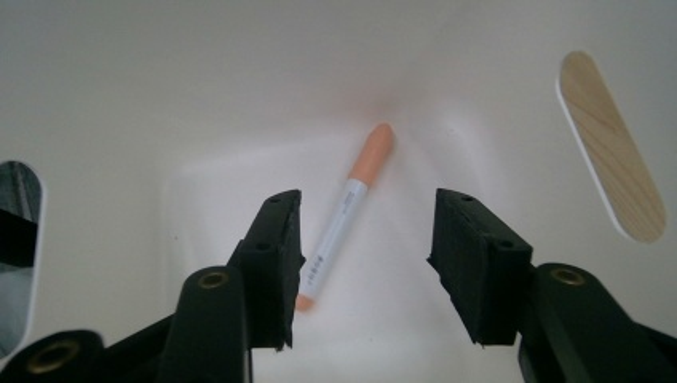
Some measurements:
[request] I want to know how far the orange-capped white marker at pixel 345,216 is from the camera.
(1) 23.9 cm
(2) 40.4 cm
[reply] (1)
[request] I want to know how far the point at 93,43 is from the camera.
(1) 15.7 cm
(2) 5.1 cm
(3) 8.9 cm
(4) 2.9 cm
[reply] (1)
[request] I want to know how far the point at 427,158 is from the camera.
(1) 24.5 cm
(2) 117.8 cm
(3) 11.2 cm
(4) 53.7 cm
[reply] (1)
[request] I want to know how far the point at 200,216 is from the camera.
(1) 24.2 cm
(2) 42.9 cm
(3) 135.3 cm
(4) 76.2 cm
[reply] (1)
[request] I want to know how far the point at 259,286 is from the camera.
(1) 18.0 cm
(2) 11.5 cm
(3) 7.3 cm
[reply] (3)
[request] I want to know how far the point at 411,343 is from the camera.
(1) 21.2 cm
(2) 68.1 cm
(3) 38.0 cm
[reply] (1)
